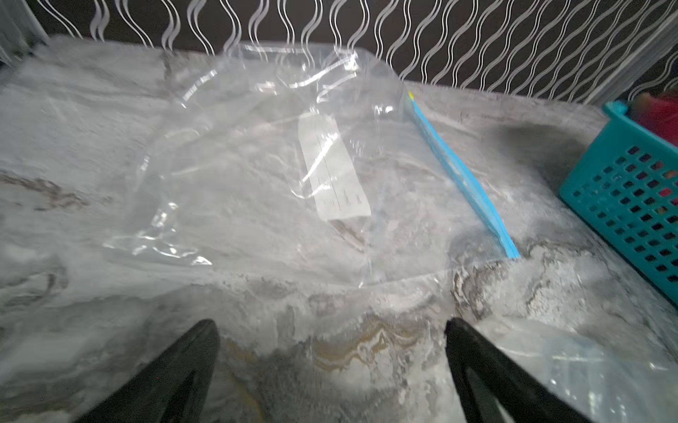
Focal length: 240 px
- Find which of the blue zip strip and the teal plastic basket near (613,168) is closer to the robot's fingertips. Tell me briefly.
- Should be the blue zip strip.
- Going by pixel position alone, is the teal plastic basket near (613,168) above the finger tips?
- Yes.
